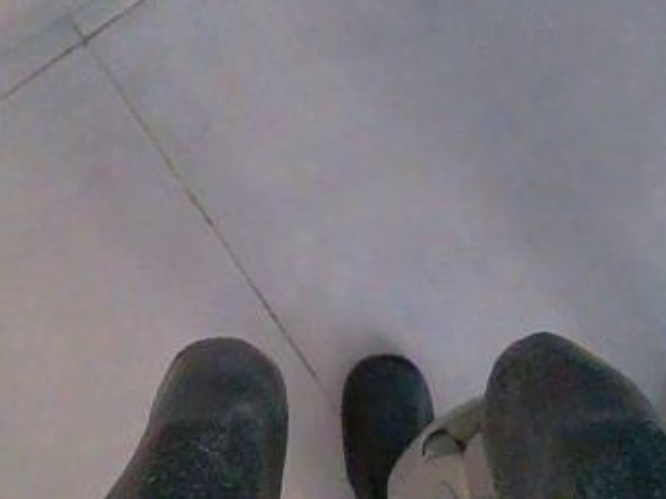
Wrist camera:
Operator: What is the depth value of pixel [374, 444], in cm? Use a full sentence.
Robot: The distance from the camera to pixel [374, 444] is 60 cm.
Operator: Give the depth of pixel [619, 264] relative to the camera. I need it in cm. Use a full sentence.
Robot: The depth of pixel [619, 264] is 65 cm.
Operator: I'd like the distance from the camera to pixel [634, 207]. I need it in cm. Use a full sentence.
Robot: The distance from the camera to pixel [634, 207] is 65 cm.
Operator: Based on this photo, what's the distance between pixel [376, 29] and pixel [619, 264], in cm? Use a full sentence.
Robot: Pixel [376, 29] and pixel [619, 264] are 26 cm apart.
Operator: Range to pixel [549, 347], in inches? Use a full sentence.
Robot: From the viewpoint of this photo, pixel [549, 347] is 4 in away.
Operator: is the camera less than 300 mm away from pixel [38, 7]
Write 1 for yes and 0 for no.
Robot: 0
